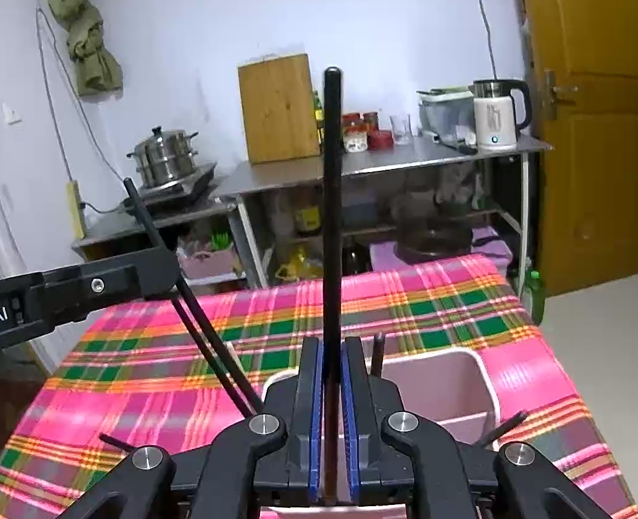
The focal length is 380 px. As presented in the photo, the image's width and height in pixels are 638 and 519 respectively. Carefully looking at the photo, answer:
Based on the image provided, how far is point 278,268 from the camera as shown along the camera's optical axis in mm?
1618

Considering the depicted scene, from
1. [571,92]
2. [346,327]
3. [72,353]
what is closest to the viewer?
[346,327]

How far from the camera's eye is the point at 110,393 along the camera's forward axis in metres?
0.47

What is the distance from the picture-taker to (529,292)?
132.9cm

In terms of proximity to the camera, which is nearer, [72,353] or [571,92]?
[72,353]

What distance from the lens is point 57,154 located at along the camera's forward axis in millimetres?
1224

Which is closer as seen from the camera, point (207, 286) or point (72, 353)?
point (72, 353)

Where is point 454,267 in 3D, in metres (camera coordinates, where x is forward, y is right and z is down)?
(0.610, 0.230, 0.013)

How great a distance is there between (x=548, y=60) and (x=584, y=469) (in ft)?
4.47

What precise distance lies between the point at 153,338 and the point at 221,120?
4.143ft

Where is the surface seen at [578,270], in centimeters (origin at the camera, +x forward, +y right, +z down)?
(141.2, 117.1, 5.4)

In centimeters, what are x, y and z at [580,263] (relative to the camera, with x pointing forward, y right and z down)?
(139.7, 117.4, 2.0)

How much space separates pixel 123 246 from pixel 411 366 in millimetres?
1559

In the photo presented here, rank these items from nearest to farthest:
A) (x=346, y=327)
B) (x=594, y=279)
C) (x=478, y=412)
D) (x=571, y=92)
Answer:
(x=478, y=412), (x=346, y=327), (x=571, y=92), (x=594, y=279)

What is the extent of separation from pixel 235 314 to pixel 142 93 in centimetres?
143.5

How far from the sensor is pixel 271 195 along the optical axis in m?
1.54

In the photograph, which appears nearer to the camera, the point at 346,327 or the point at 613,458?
the point at 613,458

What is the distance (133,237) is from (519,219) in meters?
1.60

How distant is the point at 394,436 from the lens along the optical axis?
7.7 centimetres

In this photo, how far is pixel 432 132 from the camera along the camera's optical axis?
143.9cm

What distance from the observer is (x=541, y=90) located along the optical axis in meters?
1.09

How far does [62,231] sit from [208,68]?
36.77 inches

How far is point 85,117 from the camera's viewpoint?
4.605ft
